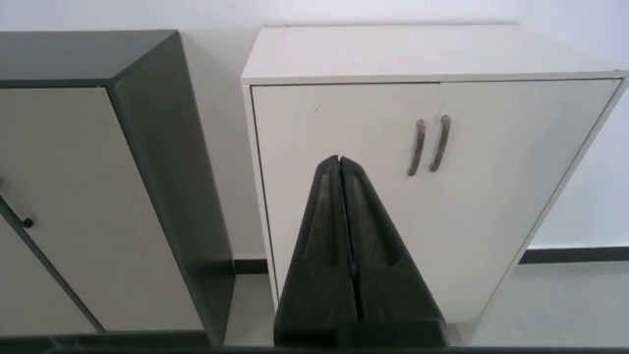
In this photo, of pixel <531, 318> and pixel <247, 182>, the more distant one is pixel <531, 318>.
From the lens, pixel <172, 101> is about 577 millimetres away.
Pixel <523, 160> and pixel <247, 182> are 590 millimetres apart.
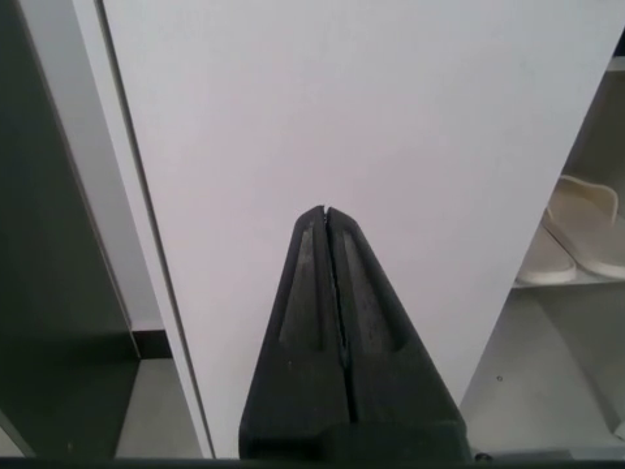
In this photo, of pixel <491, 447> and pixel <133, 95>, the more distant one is pixel <491, 447>.
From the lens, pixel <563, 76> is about 216 millimetres away.
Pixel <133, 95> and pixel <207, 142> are 41 millimetres apart.
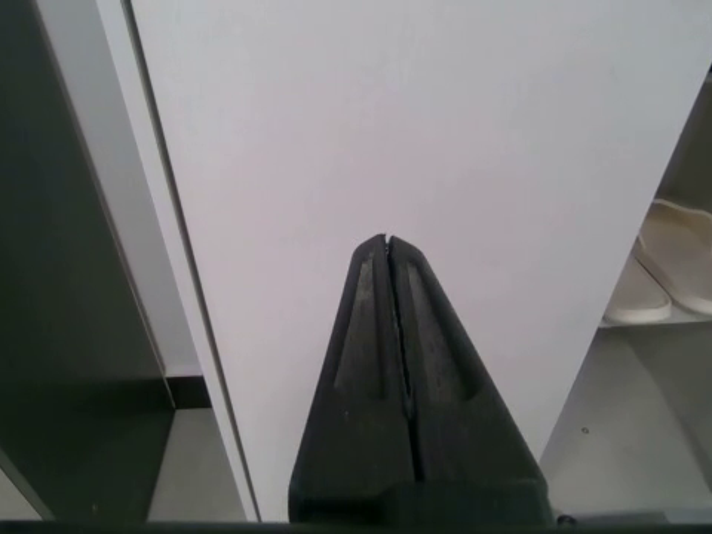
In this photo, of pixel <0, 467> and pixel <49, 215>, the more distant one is pixel <49, 215>.
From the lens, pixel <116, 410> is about 526 millimetres away.
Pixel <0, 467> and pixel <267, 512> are 207 millimetres apart.
